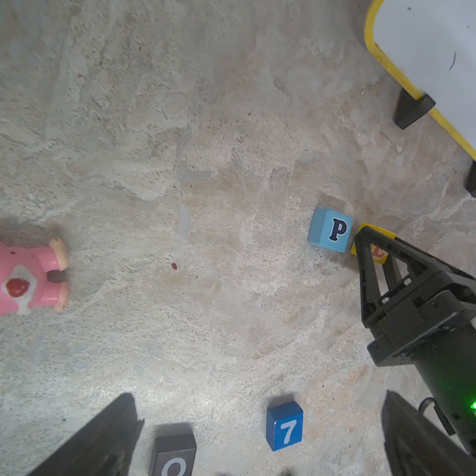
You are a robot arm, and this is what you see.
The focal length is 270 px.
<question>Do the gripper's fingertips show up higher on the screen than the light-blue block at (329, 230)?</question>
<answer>no</answer>
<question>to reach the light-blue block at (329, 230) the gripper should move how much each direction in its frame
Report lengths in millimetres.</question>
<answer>54mm right, 5mm up and 135mm forward</answer>
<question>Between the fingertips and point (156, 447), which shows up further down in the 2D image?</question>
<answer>point (156, 447)</answer>
